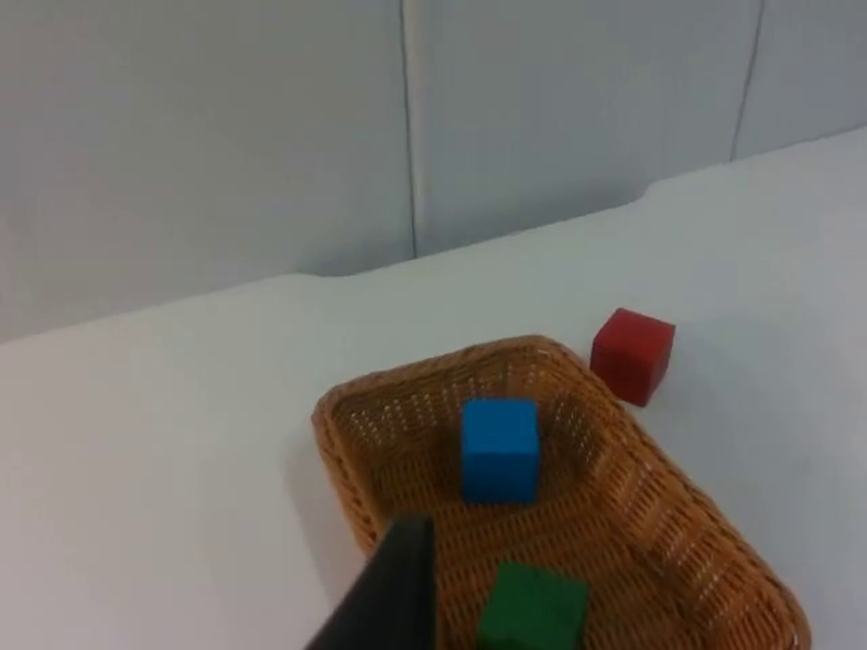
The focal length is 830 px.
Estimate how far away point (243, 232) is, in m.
0.76
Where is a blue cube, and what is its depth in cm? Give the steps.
Location: (501, 432)
Edge pixels: (500, 400), (500, 501)
Span in the image = 501 - 400 = 101 px
Real span ≈ 6.7 cm
Depth = focal length × real span / span in the image = 830 × 6.7 / 101 = 55.1 cm
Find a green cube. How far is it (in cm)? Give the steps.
Location: (537, 608)
Edge pixels: (488, 604), (582, 623)
Span in the image = √((582 - 488)² + (623 - 604)²) = 96 px
Real span ≈ 4.9 cm
Depth = focal length × real span / span in the image = 830 × 4.9 / 96 = 42.4 cm
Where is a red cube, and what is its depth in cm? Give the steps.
Location: (630, 352)
Edge pixels: (594, 344), (666, 368)
Span in the image = √((666 - 594)² + (368 - 344)²) = 76 px
Real span ≈ 6.1 cm
Depth = focal length × real span / span in the image = 830 × 6.1 / 76 = 66.6 cm
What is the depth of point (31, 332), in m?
0.73
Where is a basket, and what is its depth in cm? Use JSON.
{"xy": [618, 520], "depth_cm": 54.3}
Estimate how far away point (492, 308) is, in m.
0.76
